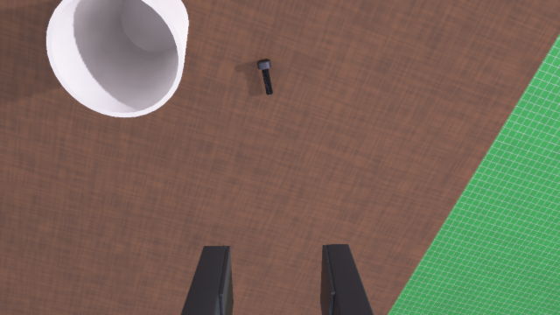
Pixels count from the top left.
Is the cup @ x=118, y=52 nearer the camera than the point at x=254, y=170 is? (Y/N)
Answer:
Y
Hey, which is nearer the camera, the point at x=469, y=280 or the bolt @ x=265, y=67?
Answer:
It looks like the bolt @ x=265, y=67 is nearer.
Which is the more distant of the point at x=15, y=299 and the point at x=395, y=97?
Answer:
I'd go with the point at x=15, y=299.
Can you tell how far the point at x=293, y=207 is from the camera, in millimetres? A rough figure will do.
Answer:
Maybe 454 millimetres.
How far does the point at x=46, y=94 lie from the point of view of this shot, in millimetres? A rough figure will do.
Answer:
It's 391 millimetres away.
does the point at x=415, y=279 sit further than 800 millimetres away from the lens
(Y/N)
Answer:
Y
